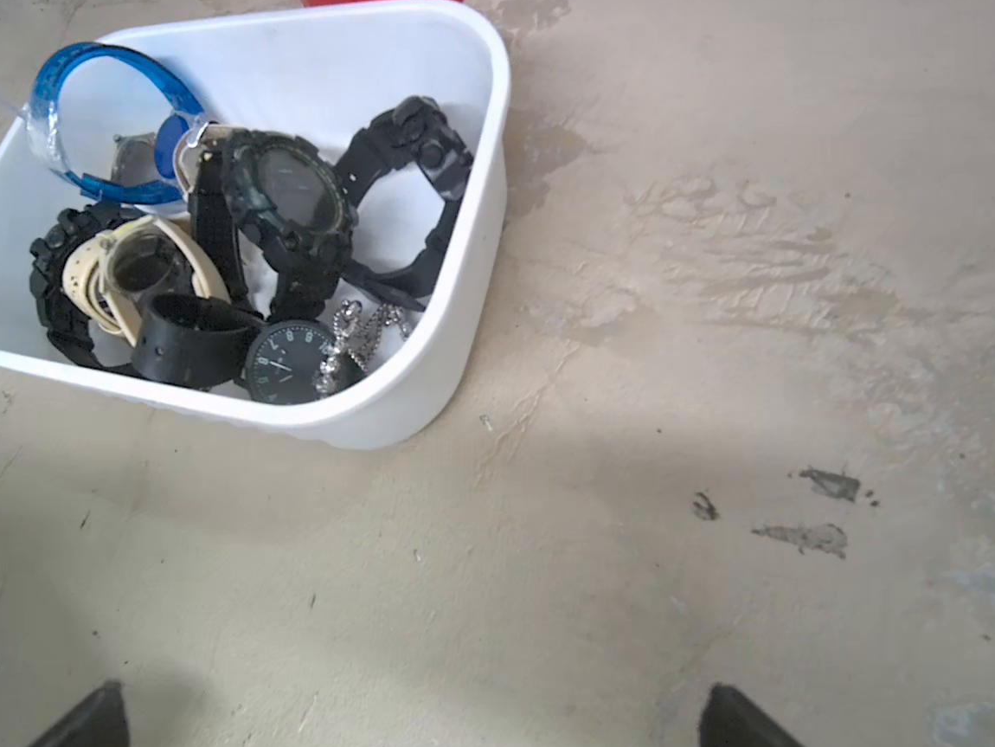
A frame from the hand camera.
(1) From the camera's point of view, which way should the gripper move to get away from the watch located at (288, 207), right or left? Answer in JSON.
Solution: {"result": "right"}
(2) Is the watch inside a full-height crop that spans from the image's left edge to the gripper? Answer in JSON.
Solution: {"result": "yes"}
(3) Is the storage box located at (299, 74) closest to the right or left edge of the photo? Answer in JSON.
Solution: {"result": "left"}
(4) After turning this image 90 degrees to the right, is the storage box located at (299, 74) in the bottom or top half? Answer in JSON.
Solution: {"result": "top"}
